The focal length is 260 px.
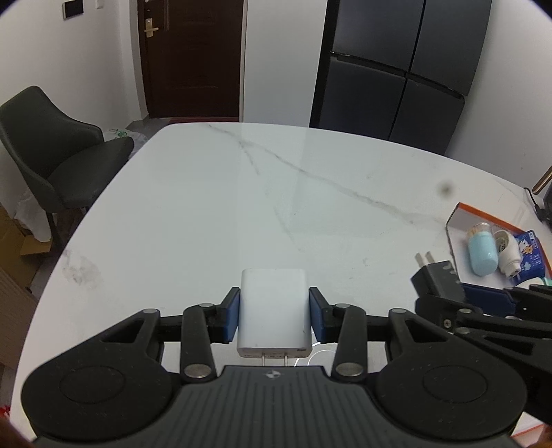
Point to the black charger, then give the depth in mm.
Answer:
[436,281], 148 mm

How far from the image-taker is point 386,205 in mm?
374

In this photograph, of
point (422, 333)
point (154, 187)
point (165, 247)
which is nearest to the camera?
point (422, 333)

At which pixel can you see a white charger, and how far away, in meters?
[274, 310], 0.134 meters

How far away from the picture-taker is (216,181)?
14.80 inches

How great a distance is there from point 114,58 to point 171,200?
6.690ft

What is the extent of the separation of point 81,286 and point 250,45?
45.52 inches

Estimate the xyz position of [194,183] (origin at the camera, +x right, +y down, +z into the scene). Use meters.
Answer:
(-0.122, -0.078, 0.368)

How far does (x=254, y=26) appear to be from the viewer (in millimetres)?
858

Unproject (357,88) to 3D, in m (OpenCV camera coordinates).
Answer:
(0.404, -0.731, 1.078)

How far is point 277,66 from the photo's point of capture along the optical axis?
1.005 metres

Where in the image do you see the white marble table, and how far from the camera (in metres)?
[224,214], 0.332 metres

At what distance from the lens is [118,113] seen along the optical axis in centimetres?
168.0

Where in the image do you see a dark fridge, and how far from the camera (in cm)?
(396, 75), 99.5 cm

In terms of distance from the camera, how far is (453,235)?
342 millimetres

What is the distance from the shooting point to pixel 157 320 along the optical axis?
3.49 inches

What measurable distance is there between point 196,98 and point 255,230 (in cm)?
212.9

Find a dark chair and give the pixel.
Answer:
(51,161)

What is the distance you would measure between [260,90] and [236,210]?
1.012 metres

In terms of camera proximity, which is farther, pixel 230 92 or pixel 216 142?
pixel 230 92

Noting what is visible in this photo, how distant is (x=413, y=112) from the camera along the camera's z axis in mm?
1130

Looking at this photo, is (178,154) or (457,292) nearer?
(457,292)
